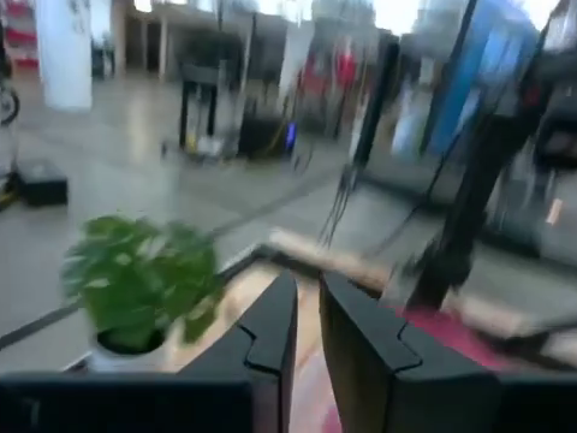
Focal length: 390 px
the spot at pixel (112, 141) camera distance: 4.96 m.
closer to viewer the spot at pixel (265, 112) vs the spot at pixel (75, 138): The spot at pixel (75, 138).
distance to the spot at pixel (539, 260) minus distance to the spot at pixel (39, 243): -1.42 m.
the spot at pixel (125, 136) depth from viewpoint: 5.24 m.
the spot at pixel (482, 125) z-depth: 0.60 m.
